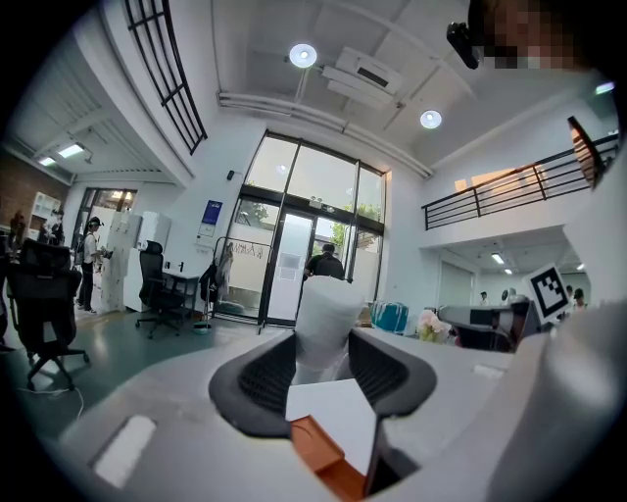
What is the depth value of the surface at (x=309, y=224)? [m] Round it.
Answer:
3.02 m.
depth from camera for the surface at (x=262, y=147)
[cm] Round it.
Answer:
285 cm.
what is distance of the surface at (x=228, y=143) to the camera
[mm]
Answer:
2381 mm.
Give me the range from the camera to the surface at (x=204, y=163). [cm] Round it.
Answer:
222 cm.
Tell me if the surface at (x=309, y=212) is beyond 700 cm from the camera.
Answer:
No.
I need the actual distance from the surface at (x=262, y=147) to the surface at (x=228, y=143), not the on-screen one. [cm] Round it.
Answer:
76 cm.
